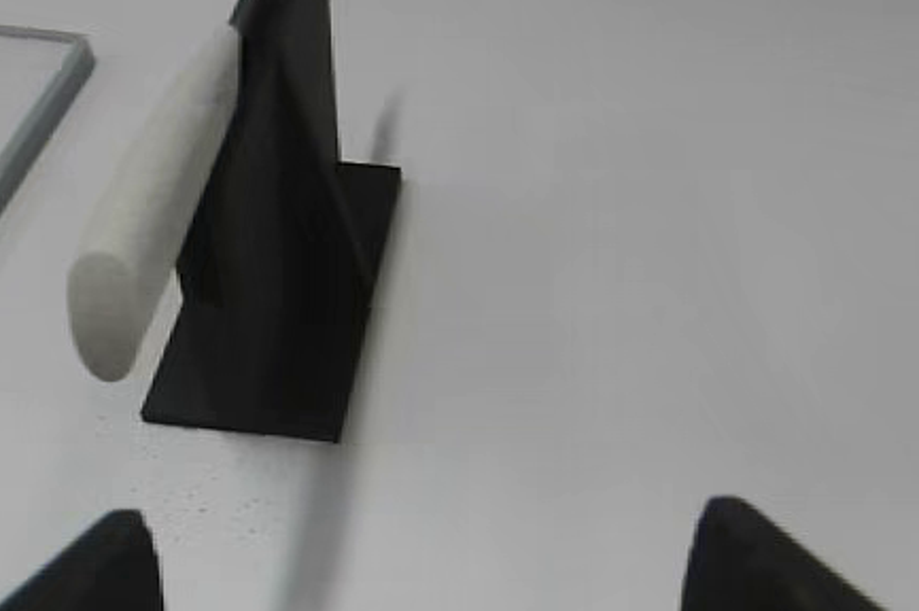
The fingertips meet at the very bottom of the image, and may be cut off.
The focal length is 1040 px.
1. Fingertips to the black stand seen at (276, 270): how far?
The fingertips are 11.0 in from the black stand seen at (276, 270).
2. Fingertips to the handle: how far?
The fingertips are 6.8 in from the handle.
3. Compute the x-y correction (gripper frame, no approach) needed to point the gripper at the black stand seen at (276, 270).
To line the gripper up with the black stand seen at (276, 270) in its own frame, it should move 2.0 in to the left and 2.1 in down.
